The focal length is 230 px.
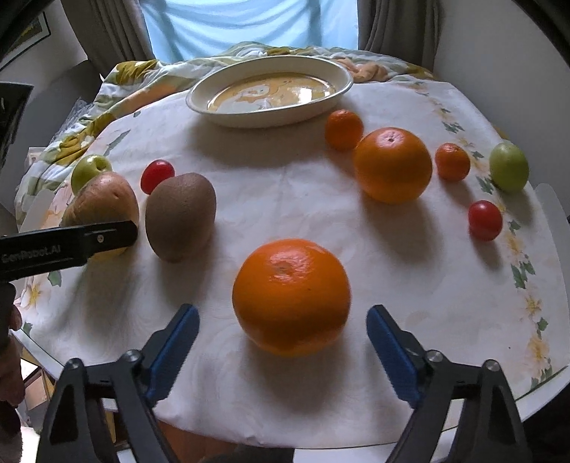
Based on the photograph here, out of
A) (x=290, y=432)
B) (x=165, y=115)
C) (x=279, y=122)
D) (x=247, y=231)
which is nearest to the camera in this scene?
(x=290, y=432)

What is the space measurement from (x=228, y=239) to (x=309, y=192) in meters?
0.070

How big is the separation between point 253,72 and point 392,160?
0.285m

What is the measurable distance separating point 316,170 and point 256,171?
0.164 ft

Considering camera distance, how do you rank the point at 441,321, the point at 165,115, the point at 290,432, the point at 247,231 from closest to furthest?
the point at 290,432 < the point at 441,321 < the point at 247,231 < the point at 165,115

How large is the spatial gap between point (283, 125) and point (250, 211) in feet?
0.371

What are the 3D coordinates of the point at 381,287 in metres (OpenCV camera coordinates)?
(0.059, 0.034, 0.131)

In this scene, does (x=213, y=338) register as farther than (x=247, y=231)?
No

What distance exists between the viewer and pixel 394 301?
12.6 centimetres

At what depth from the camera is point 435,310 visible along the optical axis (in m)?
0.119

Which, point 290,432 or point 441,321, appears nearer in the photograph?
point 290,432

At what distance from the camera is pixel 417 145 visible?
5.08 inches

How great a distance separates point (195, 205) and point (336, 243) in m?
0.093

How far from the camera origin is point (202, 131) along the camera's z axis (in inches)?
9.40

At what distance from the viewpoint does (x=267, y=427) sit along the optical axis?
9.2 centimetres

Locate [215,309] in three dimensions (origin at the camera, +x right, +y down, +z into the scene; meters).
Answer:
(-0.043, 0.048, 0.133)

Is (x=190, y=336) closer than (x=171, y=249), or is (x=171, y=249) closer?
(x=190, y=336)

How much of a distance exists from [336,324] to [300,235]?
0.241 feet

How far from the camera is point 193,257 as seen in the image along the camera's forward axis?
15.4cm

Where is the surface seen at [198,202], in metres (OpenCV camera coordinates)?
(-0.053, -0.018, 0.137)

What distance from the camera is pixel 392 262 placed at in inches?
5.48

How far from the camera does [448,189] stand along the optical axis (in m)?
0.168

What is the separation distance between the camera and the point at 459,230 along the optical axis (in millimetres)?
146
